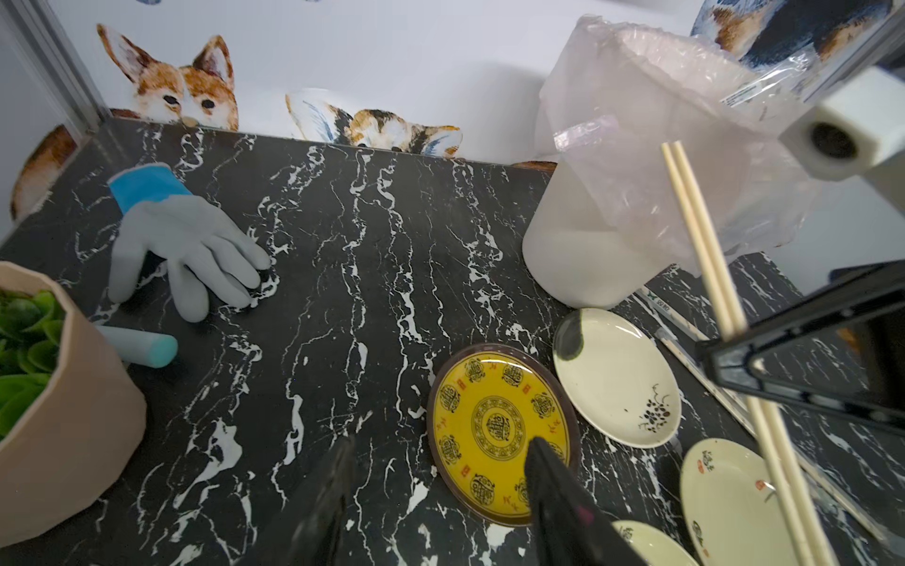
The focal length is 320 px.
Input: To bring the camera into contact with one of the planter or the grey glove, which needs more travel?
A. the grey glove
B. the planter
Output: A.
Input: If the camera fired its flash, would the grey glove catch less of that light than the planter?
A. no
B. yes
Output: B.
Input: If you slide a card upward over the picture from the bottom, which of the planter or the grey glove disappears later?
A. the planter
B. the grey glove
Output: B.
